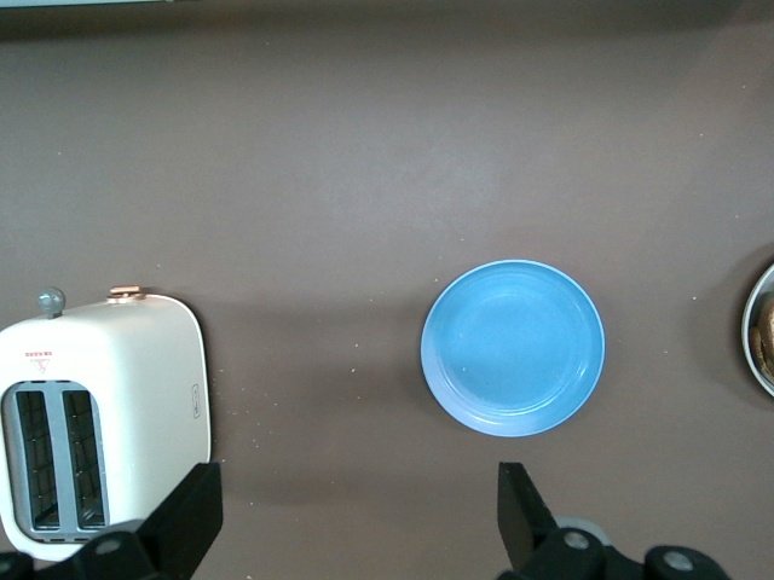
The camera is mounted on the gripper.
Operator: So is the blue plate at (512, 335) left of the fingers, or right of them?
Robot: Right.
Operator: Moving forward 80 cm along where it's aimed, does the hand stay short of the blue plate?
Robot: No.
Operator: Along the direction of approach, how far does the cream toaster lie ahead of the tips?
Robot: 22.7 cm.
Operator: left or right of the jaws: the cream toaster
Robot: Left.
